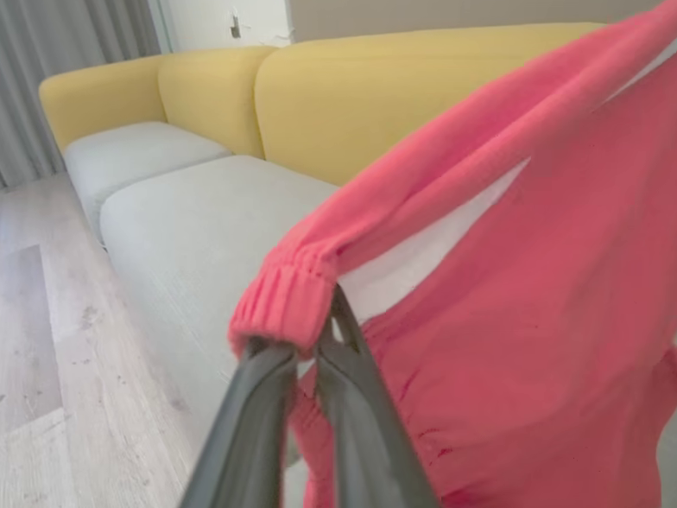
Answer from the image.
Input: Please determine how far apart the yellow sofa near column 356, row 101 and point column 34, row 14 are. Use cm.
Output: 277.0 centimetres
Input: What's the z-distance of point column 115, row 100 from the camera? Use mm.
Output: 2235 millimetres
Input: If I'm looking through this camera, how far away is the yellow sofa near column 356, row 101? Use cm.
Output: 104.4 centimetres
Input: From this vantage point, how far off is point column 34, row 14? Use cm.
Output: 253.0 centimetres
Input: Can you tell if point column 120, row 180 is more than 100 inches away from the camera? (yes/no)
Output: no
